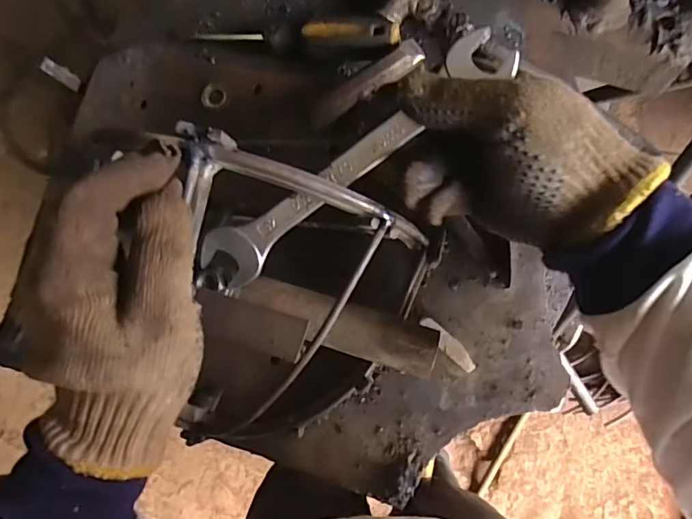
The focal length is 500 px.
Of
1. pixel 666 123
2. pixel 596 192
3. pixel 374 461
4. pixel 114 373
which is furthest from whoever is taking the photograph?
pixel 666 123

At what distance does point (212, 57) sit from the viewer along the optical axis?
41.7 centimetres

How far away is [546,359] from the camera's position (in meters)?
0.35

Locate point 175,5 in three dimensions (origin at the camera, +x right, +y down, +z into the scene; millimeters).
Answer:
(-144, -215, 421)

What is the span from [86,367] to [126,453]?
0.05 metres

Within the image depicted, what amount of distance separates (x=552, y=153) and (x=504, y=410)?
0.19 m

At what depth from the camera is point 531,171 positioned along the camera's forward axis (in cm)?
24.4

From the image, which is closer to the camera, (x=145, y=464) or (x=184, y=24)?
(x=145, y=464)

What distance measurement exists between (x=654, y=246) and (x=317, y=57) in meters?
0.27

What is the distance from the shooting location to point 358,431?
0.36 metres

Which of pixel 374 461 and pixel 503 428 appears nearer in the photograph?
pixel 374 461

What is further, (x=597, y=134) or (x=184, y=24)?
(x=184, y=24)

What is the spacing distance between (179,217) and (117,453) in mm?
114

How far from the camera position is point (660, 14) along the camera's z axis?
1.283ft

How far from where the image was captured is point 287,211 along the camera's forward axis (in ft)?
0.99

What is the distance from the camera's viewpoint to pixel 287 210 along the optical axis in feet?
0.99

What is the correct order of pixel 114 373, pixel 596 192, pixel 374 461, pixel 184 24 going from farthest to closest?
pixel 184 24, pixel 374 461, pixel 596 192, pixel 114 373

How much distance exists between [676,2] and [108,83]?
17.83 inches

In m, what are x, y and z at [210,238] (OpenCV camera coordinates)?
(-0.086, -0.013, 0.317)

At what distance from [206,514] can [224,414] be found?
989mm

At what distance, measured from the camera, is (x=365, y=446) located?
0.36 meters

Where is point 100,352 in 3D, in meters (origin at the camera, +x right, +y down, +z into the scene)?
(-0.108, 0.041, 0.218)

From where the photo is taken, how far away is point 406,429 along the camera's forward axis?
354 millimetres
